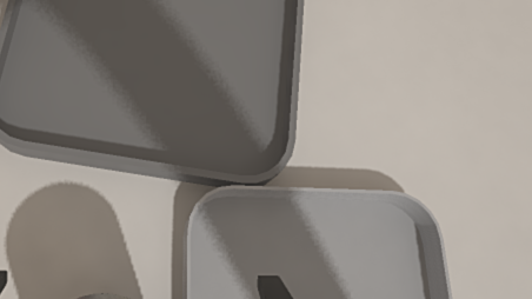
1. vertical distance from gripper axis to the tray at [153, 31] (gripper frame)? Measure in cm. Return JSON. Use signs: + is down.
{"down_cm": -5.8}
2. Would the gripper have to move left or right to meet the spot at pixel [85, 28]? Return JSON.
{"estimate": "left"}
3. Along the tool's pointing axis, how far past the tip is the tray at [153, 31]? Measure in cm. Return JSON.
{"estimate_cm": 33.9}
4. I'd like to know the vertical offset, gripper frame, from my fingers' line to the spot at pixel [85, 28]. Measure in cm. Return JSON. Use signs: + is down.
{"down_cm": -6.0}
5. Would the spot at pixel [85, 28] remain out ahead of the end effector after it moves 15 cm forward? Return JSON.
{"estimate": true}
